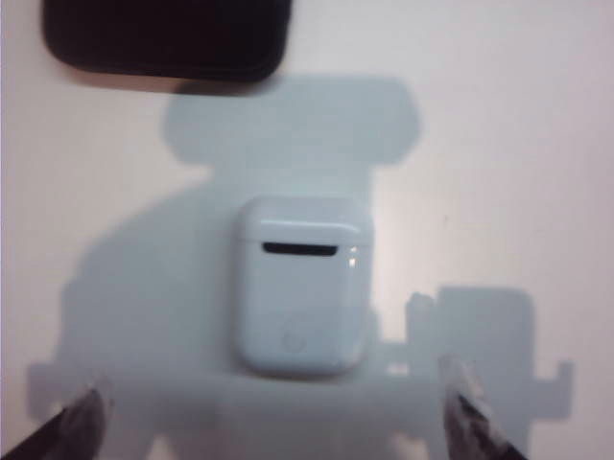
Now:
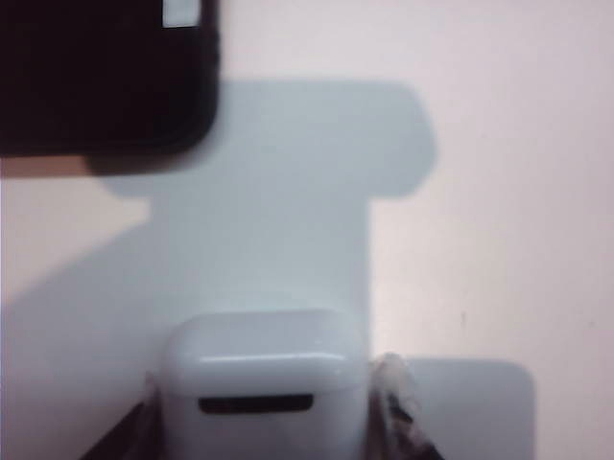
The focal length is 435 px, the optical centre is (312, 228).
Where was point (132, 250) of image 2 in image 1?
[206, 154]
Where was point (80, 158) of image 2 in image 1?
[174, 80]
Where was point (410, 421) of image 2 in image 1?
on the gripper
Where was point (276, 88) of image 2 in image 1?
[327, 43]
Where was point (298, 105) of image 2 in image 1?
[342, 58]
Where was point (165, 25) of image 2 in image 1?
out of view
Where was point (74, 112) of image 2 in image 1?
[179, 43]
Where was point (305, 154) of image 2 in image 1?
[343, 96]
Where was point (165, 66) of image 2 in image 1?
[250, 16]
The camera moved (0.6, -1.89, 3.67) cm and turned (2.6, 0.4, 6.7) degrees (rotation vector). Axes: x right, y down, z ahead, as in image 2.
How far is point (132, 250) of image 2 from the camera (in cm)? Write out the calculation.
Match in image 1: (206, 154)
Lens distortion: small
Corrected for the turn = (206, 154) rotated by (-2.6, -0.4, -6.7) degrees = (197, 187)
Shift in x = 197 - 132 = 65 px
Pixels from centre = 197 - 312 = -115 px
Depth = (focal length * move right - pixels from centre * move ahead) / shift = (435 * 0.6 - (-115) * 3.67) / 65 = (261 - (-422.05)) / 65 = 683.05 / 65 = 10.5 cm
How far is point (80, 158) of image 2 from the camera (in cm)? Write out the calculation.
Match in image 1: (174, 80)
Lens distortion: small
Corrected for the turn = (174, 80) rotated by (-2.6, -0.4, -6.7) degrees = (158, 118)
Shift in x = 158 - 80 = 78 px
Pixels from centre = 158 - 312 = -154 px
Depth = (focal length * move right - pixels from centre * move ahead) / shift = (435 * 0.6 - (-154) * 3.67) / 78 = (261 - (-565.18)) / 78 = 826.18 / 78 = 10.6 cm
